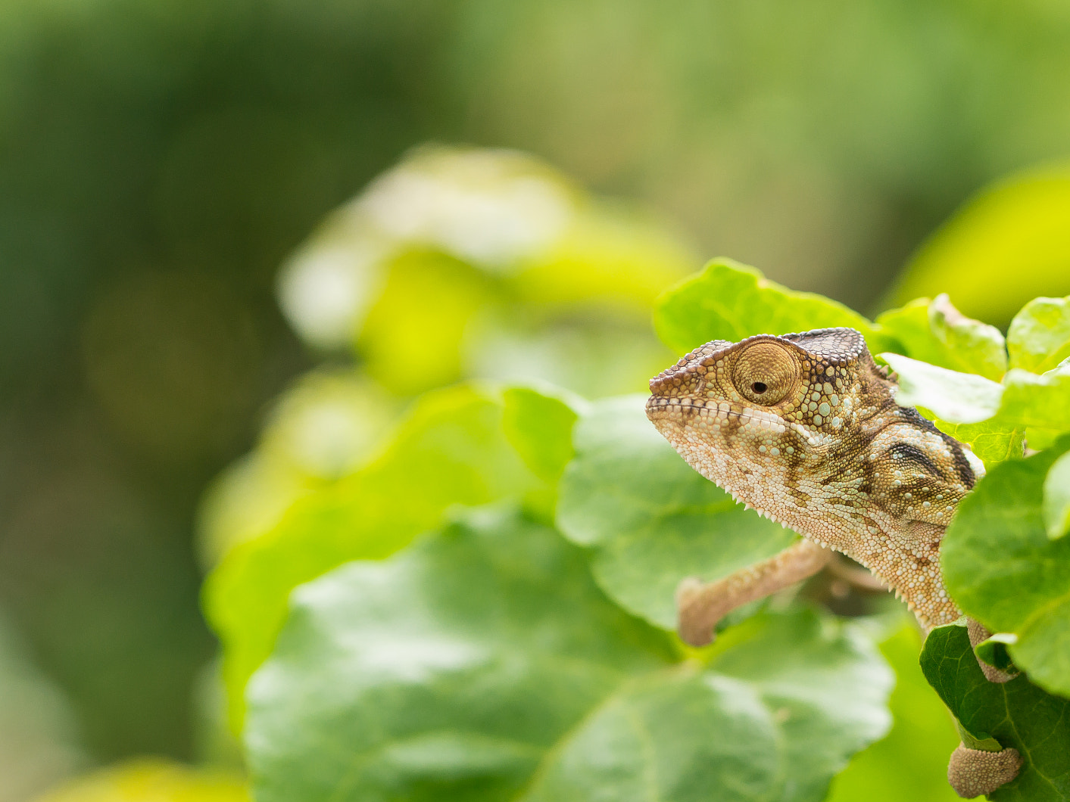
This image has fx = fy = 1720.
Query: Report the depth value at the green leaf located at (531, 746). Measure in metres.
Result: roughly 0.192 metres
